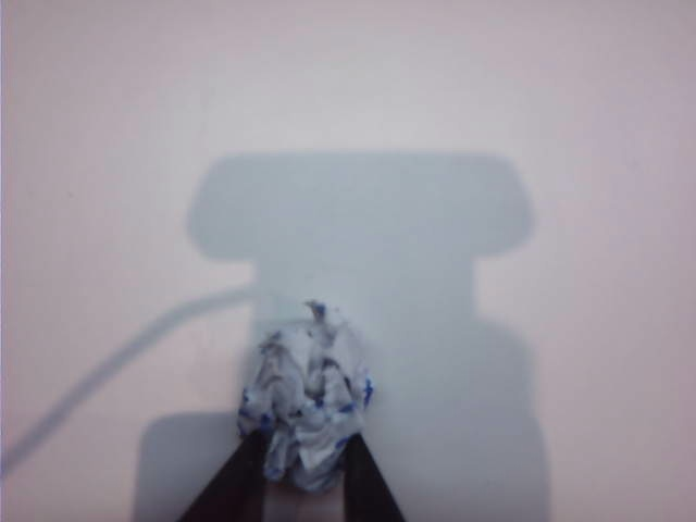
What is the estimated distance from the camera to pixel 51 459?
0.112 meters

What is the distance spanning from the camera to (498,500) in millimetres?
117

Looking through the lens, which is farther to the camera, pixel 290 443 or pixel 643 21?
pixel 643 21

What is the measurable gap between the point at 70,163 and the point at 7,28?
0.133 feet

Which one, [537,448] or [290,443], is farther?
[537,448]

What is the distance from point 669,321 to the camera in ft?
0.415

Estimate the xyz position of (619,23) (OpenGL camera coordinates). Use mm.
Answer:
(74, 66, -138)

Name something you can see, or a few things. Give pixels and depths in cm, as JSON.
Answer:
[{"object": "paper ball", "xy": [308, 397], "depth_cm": 10.2}]

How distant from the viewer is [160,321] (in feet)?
0.386

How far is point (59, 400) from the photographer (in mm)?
114

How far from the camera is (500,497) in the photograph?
11.7 cm

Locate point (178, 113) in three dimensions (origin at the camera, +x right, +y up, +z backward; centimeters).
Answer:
(-4.4, 3.7, -12.5)

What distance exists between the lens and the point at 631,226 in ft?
0.424

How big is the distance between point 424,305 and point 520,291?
0.081ft

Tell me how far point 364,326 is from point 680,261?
8.4 centimetres

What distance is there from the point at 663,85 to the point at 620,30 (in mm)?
19

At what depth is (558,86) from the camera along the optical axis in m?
0.134
